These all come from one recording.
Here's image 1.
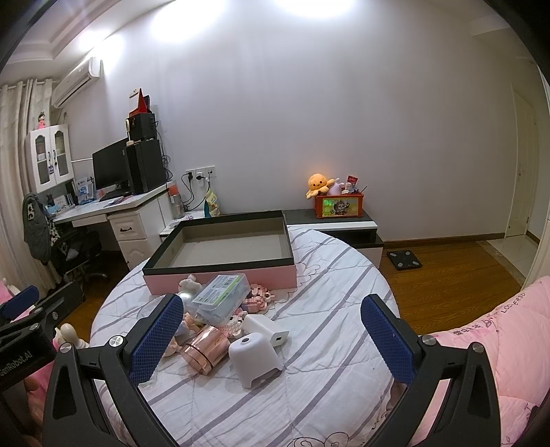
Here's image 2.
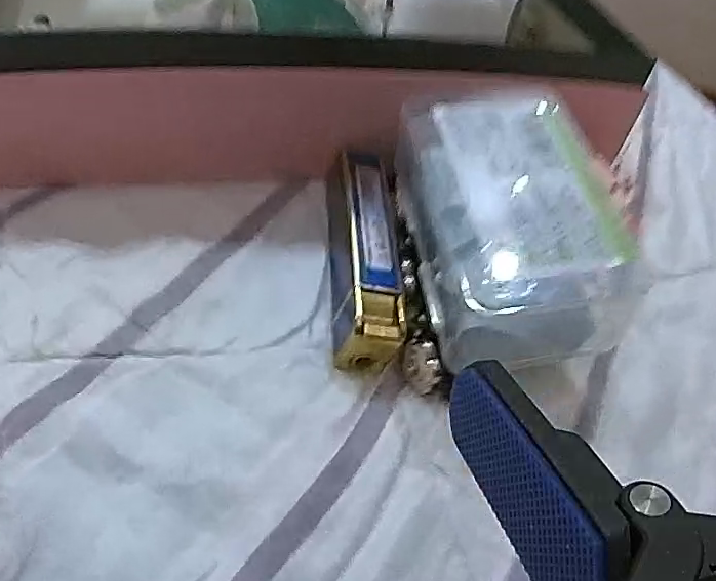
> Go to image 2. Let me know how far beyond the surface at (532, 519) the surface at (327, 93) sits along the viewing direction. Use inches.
4.3 inches.
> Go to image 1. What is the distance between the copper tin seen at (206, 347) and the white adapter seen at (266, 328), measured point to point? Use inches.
3.1 inches.
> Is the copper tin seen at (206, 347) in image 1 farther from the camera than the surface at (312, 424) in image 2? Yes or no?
Yes.
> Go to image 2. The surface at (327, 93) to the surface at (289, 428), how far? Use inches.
4.2 inches.
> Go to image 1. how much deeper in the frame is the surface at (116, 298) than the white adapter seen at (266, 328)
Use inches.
3.9 inches.
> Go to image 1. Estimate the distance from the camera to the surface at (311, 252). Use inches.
17.7 inches.
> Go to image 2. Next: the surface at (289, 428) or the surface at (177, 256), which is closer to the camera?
The surface at (289, 428).
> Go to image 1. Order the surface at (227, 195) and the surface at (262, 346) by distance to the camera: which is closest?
The surface at (262, 346).
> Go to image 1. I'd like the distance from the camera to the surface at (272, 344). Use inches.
9.4 inches.
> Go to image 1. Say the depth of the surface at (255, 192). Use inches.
62.9 inches.
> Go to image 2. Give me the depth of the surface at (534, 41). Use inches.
12.2 inches.
